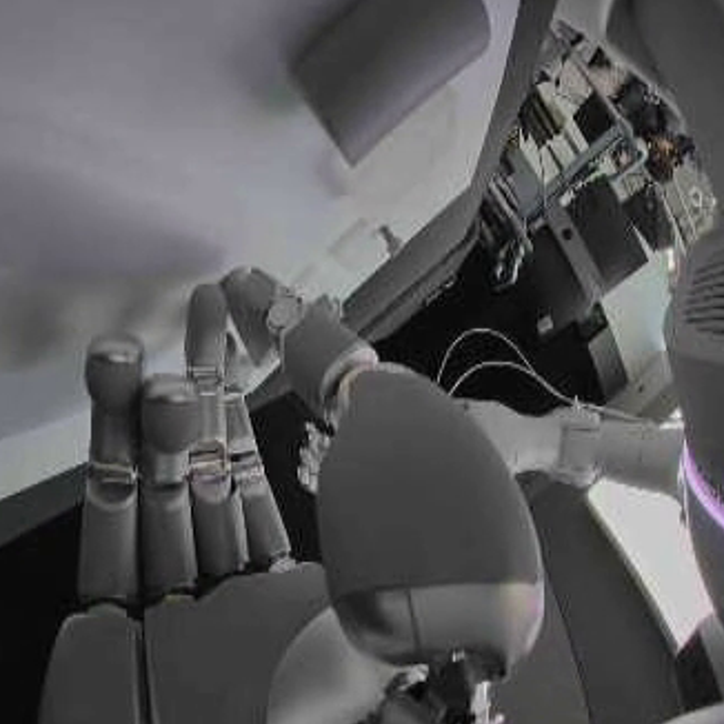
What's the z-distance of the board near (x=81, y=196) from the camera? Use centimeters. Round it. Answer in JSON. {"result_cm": 6}
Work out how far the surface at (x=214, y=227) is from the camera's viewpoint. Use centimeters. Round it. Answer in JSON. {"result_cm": 11}
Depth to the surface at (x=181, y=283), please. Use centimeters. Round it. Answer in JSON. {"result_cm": 12}
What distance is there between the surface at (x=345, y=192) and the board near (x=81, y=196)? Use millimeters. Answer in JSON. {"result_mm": 140}
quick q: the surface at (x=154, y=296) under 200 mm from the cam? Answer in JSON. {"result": true}
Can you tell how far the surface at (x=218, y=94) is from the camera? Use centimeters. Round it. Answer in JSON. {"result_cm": 7}
